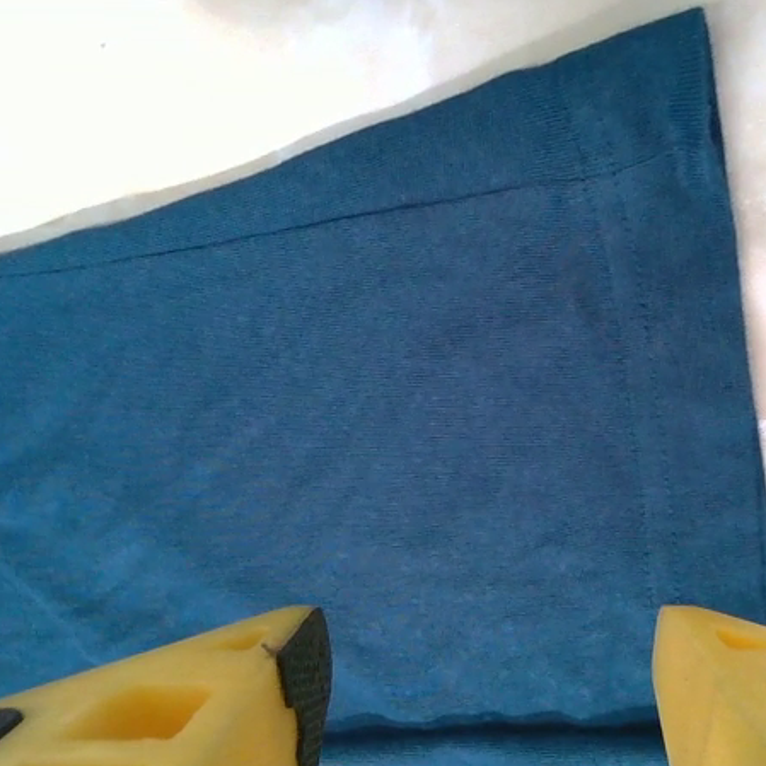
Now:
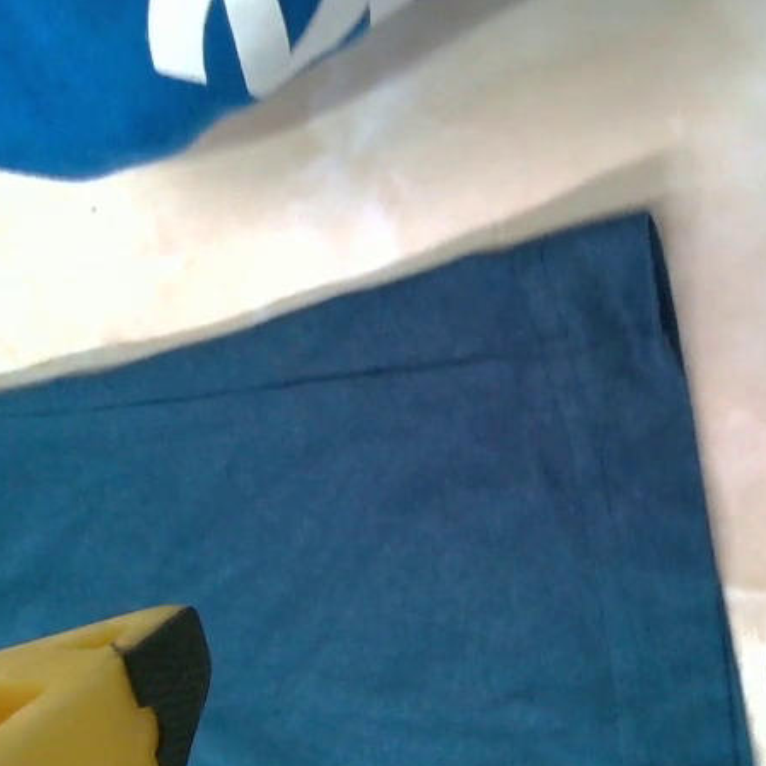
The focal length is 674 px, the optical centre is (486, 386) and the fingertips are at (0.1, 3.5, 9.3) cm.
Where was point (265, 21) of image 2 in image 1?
out of view
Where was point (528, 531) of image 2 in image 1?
[562, 369]
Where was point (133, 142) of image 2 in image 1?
out of view
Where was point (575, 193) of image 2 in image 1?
out of view
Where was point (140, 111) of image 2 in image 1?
out of view
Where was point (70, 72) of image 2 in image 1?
out of view
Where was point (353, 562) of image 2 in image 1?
[382, 413]
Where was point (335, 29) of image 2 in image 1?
out of view
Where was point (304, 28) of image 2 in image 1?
out of view
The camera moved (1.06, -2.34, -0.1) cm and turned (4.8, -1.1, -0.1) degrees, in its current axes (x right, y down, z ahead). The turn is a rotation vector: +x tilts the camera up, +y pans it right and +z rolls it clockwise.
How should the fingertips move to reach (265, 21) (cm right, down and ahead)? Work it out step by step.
Same point in image 1: out of view, so can't triangulate
Estimated depth ~ 8.9 cm
Right of the camera = (x - centre x) * depth / focal length = (265 - 486) * 8.9 / 674 = -2.9 cm
Down from the camera = (y - centre y) * depth / focal length = (21 - 386) * 8.9 / 674 = -4.8 cm
Offset = (right, down, depth) - fingertips = (-2.9, -4.8, 8.9) - (0.1, 3.5, 9.3) = (-3.0, -8.3, -0.4) cm
Would closing now pinch that exact spot? no
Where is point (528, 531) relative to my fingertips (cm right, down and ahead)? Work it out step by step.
Same point in image 1: (562, 369)
Lens distortion: small
Without the rotation = (562, 369) rotated by (-4.8, 1.1, 0.1) degrees = (575, 426)
Disparity in y = 426 - 531 = -105 px
Pixels from centre = 426 - 386 = 40 px
Depth = (focal length * move down - pixels from centre * move ahead) / disparity = (674 * (-2.34) - 40 * (-0.1)) / (-105) = (-1577.16 - (-4)) / (-105) = -1573.16 / (-105) = 15.0 cm
Right of the camera = (x - centre x) * depth / focal length = (528 - 486) * 15.0 / 674 = 0.9 cm
Down from the camera = (y - centre y) * depth / focal length = (531 - 386) * 15.0 / 674 = 3.2 cm
Offset = (right, down, depth) - fingertips = (0.9, 3.2, 15.0) - (0.1, 3.5, 9.3) = (0.8, -0.3, 5.7) cm
Would closing now pinch that exact spot? no
